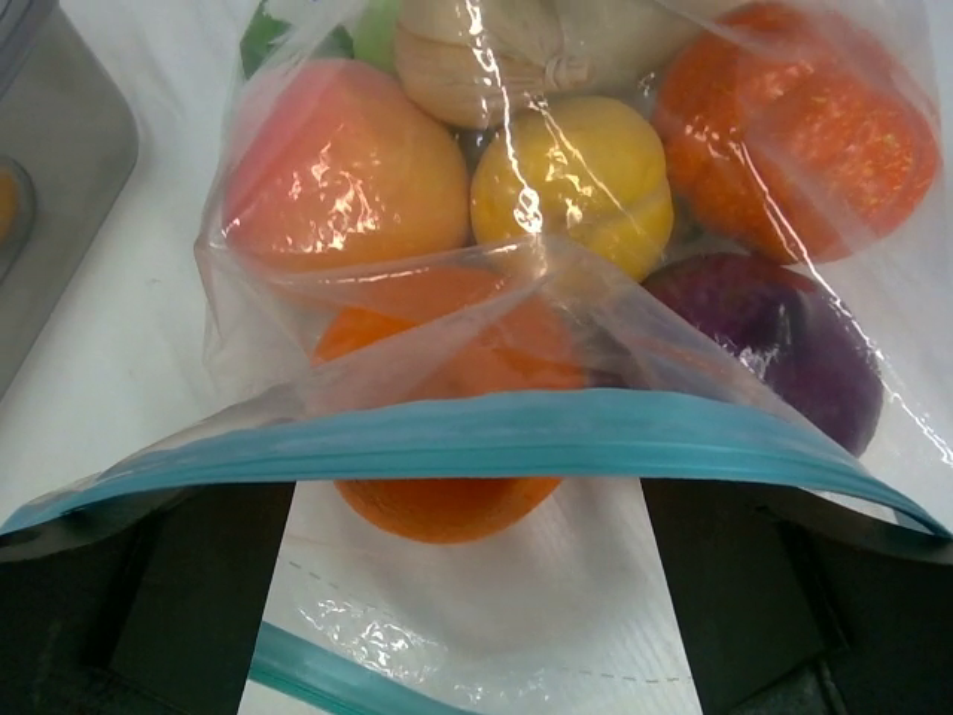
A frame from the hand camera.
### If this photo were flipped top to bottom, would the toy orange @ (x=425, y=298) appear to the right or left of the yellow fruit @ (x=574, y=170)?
Left

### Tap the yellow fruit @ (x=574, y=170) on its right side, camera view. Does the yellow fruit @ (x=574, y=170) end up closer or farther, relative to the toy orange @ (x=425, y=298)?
Closer

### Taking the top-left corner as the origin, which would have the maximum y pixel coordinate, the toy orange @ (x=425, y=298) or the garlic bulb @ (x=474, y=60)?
The toy orange

